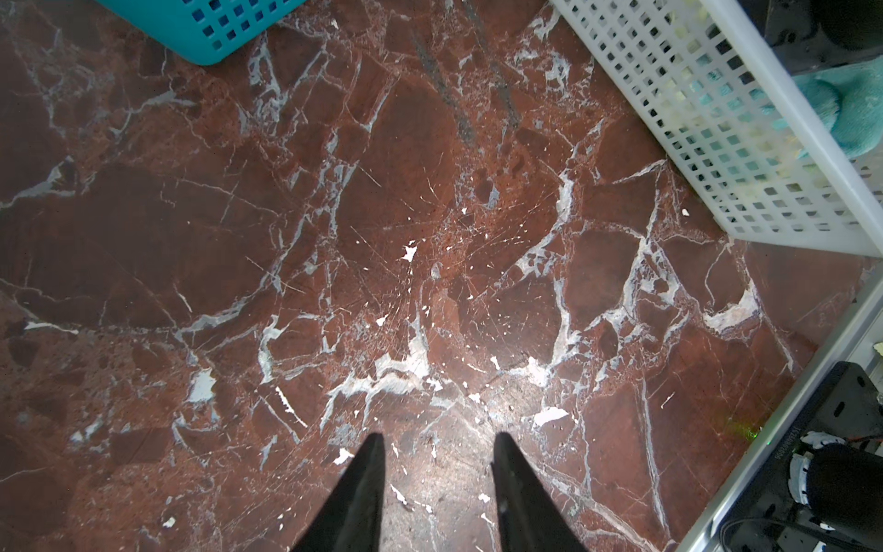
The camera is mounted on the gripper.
I need the approach-axis distance from the fingertips to the white basket at column 694, row 67. Use mm. Return JSON. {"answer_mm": 168}
Must the end effector translate rightward to align with the teal basket at column 200, row 29? Return JSON. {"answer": false}
If the hand keeps moving straight where it points, how far until the fingertips are level with the teal basket at column 200, row 29, in mm? Return JSON. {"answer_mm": 156}
Say whether the arm needs to shift left or right to align with the white basket at column 694, row 67. Return JSON. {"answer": "right"}
Up or down relative to the camera picture to get the arm pointing at the teal basket at column 200, row 29? Return JSON. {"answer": "up"}
